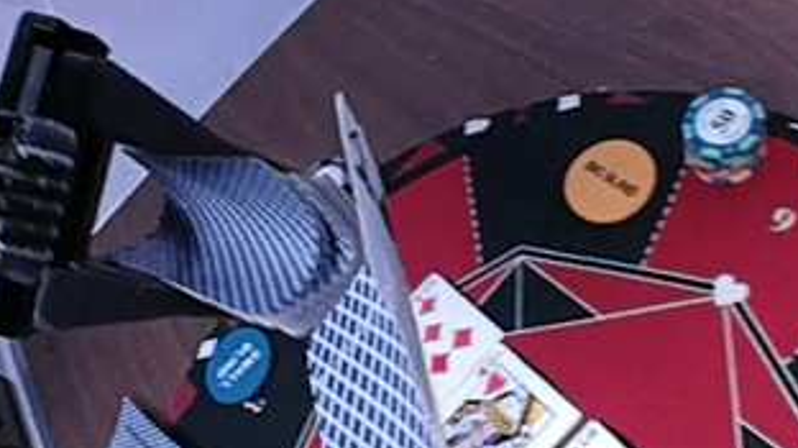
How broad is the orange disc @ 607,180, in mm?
48 mm
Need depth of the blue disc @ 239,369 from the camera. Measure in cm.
48.6 cm
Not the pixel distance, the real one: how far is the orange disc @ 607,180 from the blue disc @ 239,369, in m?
0.237 m
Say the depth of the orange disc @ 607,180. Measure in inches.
17.6 in
